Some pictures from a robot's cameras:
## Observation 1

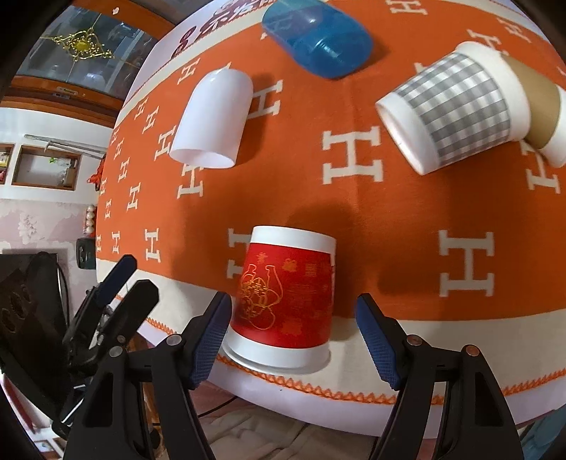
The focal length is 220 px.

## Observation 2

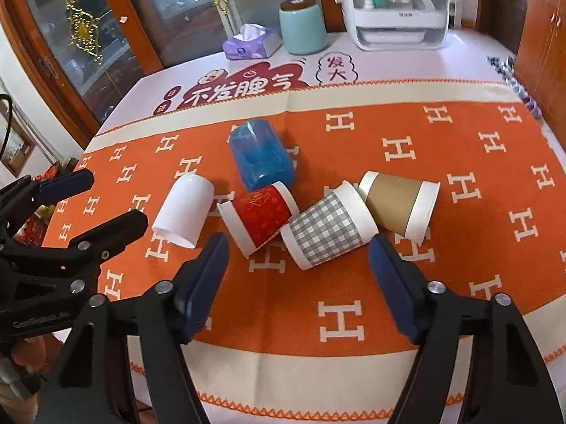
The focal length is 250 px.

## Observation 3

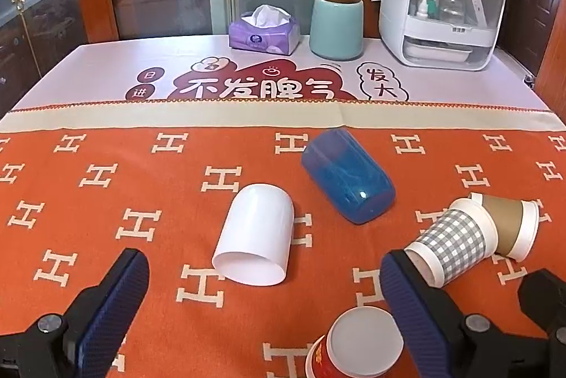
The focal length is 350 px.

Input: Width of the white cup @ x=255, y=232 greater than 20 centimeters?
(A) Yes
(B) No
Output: (B) No
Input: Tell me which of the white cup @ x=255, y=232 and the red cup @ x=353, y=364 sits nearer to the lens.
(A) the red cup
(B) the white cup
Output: (A) the red cup
